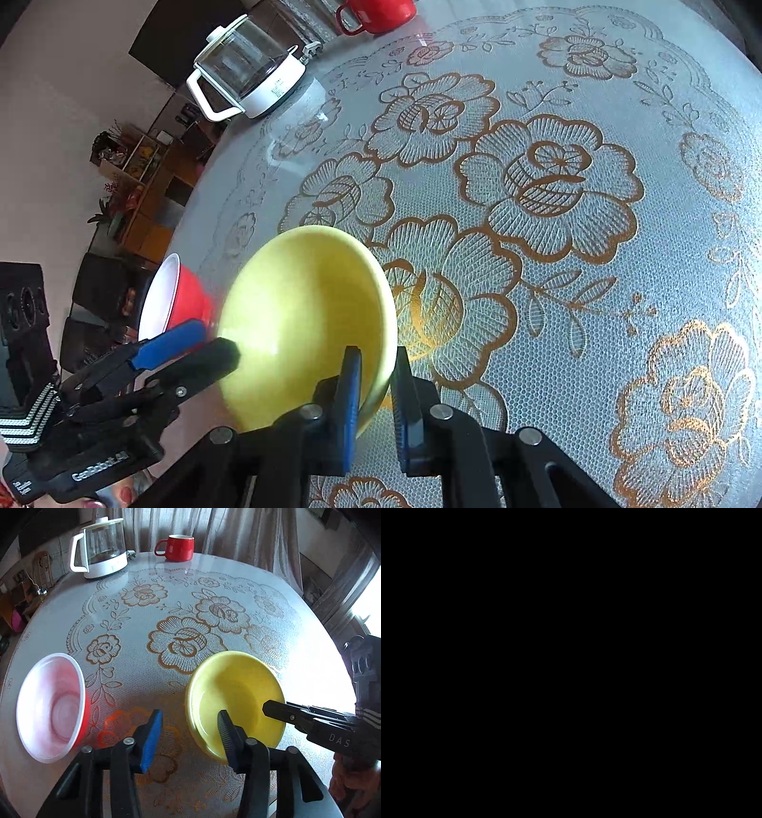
(1) How far from the camera would you say the round table near x=71, y=608 is?
(1) 9 inches (2) 23 inches (3) 14 inches
Solution: (1) 9 inches
(2) Distance of the spot at x=70, y=669 from the lens?
(1) 10 inches (2) 21 inches (3) 2 inches (4) 5 inches
Solution: (4) 5 inches
(3) Depth ordering question: the spot at x=130, y=685 in front of the spot at x=246, y=634 relative to the camera?
(1) Yes (2) No
Solution: (1) Yes
(4) Which has the larger depth value, the spot at x=206, y=642 or the spot at x=208, y=549?
(1) the spot at x=206, y=642 (2) the spot at x=208, y=549
Solution: (2) the spot at x=208, y=549
(5) What's the depth of the spot at x=177, y=625 in this frame?
(1) 17 inches (2) 9 inches (3) 32 inches
Solution: (2) 9 inches
(6) What's the z-distance of the spot at x=168, y=608 from the camera?
(1) 7 inches (2) 10 inches
Solution: (2) 10 inches
